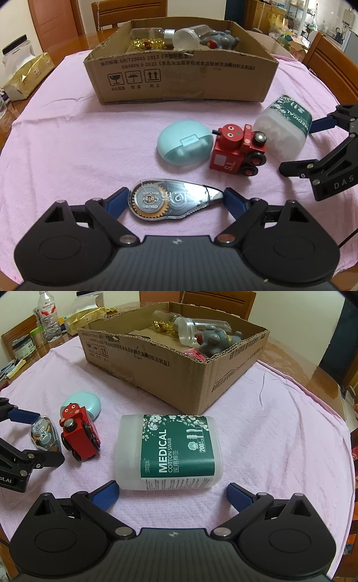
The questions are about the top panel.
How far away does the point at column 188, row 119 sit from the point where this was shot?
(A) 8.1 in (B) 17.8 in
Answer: (A)
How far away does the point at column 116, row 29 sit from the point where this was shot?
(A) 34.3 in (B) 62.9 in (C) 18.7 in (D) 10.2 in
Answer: (C)
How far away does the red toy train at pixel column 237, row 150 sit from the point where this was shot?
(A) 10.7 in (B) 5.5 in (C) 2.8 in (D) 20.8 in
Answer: (B)
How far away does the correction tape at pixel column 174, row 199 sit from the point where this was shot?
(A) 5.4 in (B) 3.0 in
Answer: (A)
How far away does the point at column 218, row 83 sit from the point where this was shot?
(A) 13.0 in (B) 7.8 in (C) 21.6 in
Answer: (B)
